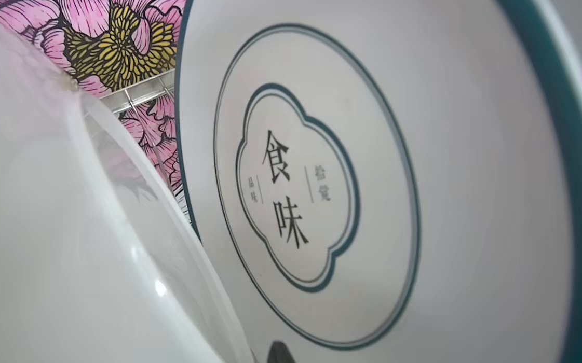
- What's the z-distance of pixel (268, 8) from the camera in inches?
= 4.6
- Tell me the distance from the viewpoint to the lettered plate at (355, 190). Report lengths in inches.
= 4.5
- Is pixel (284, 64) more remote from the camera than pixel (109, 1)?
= no
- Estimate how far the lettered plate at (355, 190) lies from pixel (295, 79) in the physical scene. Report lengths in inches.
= 1.6
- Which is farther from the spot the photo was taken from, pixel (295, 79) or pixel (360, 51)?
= pixel (295, 79)
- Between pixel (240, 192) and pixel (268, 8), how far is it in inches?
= 3.0
